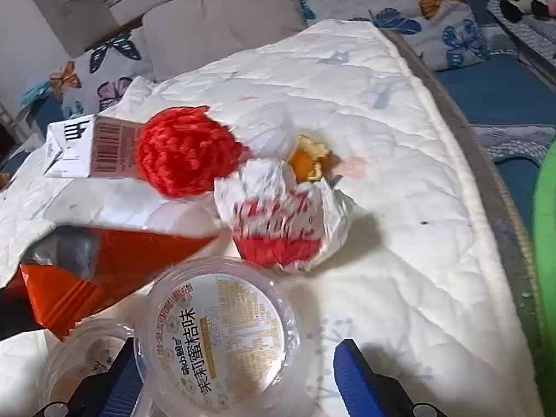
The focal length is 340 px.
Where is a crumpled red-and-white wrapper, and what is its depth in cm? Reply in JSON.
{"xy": [281, 222], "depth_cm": 13.7}
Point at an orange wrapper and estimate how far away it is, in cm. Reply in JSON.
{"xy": [122, 266], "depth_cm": 12.4}
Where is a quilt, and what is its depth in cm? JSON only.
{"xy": [374, 85], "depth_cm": 25.8}
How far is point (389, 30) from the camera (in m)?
0.358
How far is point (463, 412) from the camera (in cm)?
9.6
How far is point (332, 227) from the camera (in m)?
0.139
